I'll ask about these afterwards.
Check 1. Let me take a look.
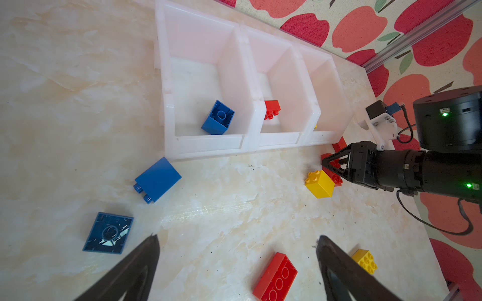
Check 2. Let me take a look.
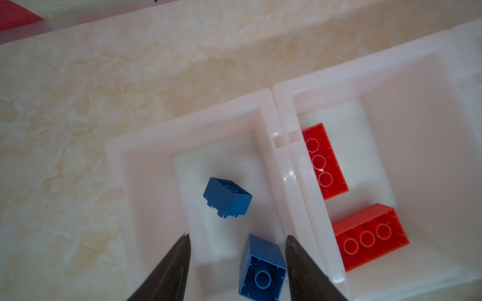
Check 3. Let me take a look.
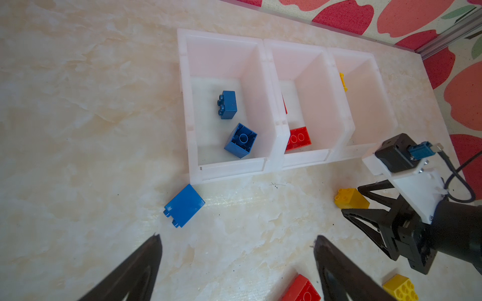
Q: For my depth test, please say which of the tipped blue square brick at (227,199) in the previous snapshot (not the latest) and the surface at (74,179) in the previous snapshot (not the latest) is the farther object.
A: The surface at (74,179) in the previous snapshot (not the latest) is more distant.
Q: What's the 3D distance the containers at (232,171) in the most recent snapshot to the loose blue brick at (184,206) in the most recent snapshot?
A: About 7.3 cm.
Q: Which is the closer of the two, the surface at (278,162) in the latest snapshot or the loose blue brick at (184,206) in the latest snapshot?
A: The loose blue brick at (184,206) in the latest snapshot, by the look of it.
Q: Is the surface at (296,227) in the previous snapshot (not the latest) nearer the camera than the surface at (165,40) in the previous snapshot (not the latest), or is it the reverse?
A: The surface at (296,227) in the previous snapshot (not the latest) is closer to the camera.
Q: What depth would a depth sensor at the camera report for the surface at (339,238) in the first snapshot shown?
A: It's about 33.5 cm away.
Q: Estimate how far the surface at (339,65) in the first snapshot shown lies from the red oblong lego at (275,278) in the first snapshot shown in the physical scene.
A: Roughly 61.8 cm.
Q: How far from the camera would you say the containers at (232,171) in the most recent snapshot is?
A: Approximately 23.2 cm.
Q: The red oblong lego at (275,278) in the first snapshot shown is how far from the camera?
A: Somewhere near 23.1 cm.
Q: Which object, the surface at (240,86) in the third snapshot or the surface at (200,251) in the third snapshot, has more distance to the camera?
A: The surface at (240,86) in the third snapshot is farther.
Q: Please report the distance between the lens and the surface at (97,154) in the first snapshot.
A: It's roughly 19.9 cm from the lens.
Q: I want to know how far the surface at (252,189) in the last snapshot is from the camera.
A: The surface at (252,189) in the last snapshot sits about 27.4 cm away.
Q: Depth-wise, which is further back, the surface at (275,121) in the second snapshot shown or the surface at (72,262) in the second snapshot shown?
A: The surface at (72,262) in the second snapshot shown.
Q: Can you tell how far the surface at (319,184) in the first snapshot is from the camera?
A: Its depth is about 31.1 cm.
